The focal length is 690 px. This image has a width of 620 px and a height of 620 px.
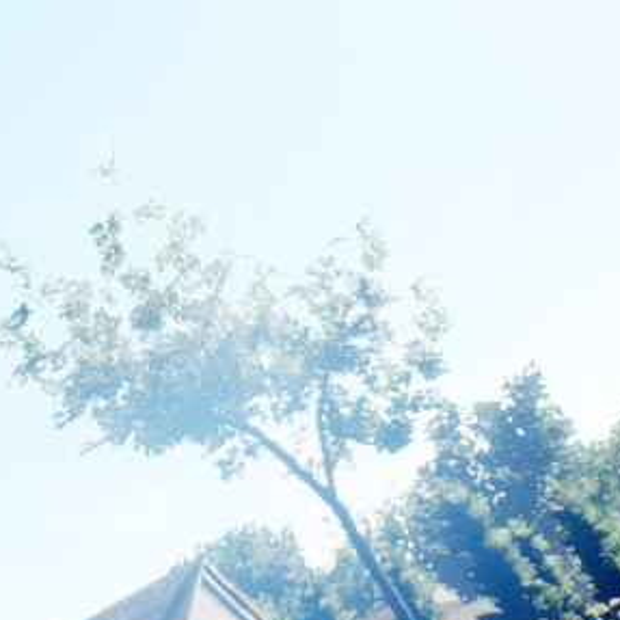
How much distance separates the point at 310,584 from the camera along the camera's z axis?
147ft

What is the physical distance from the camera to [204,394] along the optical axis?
88.4 feet

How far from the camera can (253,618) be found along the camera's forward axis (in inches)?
1406

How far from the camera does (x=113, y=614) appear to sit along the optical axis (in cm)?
3317

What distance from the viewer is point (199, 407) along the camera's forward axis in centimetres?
3052

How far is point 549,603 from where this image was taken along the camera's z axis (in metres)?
41.1

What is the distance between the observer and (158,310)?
81.4 ft

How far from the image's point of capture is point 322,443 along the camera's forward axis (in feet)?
95.5

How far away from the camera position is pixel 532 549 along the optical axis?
60.8 meters

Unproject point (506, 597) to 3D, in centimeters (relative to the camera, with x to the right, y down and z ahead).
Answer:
(1136, 1743, 4196)
